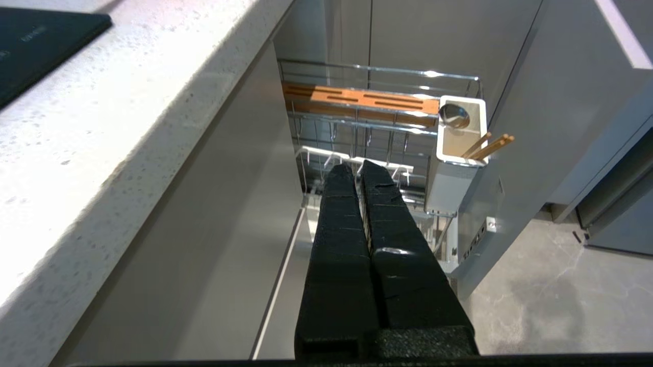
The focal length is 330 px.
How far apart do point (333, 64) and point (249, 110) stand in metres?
0.410

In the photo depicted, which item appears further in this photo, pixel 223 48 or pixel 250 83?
pixel 250 83

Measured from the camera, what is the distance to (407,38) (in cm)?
71.2

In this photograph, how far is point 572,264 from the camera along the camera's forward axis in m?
0.950

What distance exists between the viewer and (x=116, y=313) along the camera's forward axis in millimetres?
201

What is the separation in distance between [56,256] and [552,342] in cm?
104.9

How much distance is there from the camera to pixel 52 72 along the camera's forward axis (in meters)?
0.220

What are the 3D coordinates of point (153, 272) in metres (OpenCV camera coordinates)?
(-0.121, 0.059, 0.230)

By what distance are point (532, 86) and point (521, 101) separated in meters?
0.041

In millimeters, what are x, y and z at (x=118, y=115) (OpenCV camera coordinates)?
(-119, -42, 188)

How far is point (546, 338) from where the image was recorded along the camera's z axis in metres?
0.845

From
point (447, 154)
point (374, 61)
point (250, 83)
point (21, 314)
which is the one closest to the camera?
point (21, 314)

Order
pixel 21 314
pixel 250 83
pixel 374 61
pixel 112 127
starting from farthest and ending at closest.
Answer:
pixel 374 61 > pixel 250 83 > pixel 112 127 > pixel 21 314

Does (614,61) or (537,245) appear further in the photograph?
(537,245)

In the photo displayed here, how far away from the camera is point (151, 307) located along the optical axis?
0.234 metres

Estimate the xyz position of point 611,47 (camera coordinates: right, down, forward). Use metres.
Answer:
(0.311, -0.154, 0.360)

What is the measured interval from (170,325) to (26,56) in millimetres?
218

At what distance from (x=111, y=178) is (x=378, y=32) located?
0.677m

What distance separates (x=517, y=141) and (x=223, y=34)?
55.3 centimetres

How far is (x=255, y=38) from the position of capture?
290mm

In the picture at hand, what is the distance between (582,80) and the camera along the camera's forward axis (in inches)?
16.11

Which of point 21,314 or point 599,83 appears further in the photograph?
point 599,83

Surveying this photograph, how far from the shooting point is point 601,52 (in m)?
0.379
